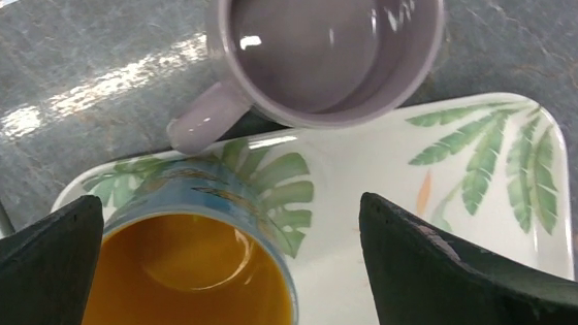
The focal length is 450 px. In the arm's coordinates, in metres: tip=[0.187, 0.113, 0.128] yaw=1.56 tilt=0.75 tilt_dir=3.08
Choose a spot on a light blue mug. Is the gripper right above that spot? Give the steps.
Light blue mug: at (195, 199)
Where the gripper would land: (227, 200)
Error right in the picture ~ -0.012 m
Error up in the picture ~ -0.002 m
Picture right, in the arm's axes = (cos(yaw), sin(yaw)) = (cos(1.56), sin(1.56)) = (0.011, 1.000)
Picture up, in the arm's axes = (-sin(yaw), cos(yaw)) = (-1.000, 0.011)
Move = error right * picture right + error up * picture up = -0.012 * (0.011, 1.000) + (-0.002) * (-1.000, 0.011) = (0.002, -0.012) m
Target = tip + move = (0.187, 0.113) + (0.002, -0.012) = (0.189, 0.101) m
Distance to move = sqrt(0.002**2 + (-0.012)**2) = 0.012 m
Lined up (within 0.02 m)? 0.012 < 0.02, so yes
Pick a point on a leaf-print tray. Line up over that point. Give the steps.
Leaf-print tray: at (462, 158)
Where the gripper would land: (227, 200)
Error right in the picture ~ 0.148 m
Error up in the picture ~ -0.003 m
Picture right, in the arm's axes = (cos(yaw), sin(yaw)) = (cos(1.56), sin(1.56)) = (0.011, 1.000)
Picture up, in the arm's axes = (-sin(yaw), cos(yaw)) = (-1.000, 0.011)
Move = error right * picture right + error up * picture up = 0.148 * (0.011, 1.000) + (-0.003) * (-1.000, 0.011) = (0.005, 0.148) m
Target = tip + move = (0.187, 0.113) + (0.005, 0.148) = (0.192, 0.261) m
Distance to move = sqrt(0.005**2 + 0.148**2) = 0.148 m
Lined up before moving (within 0.02 m)? 0.148 >= 0.02, so no
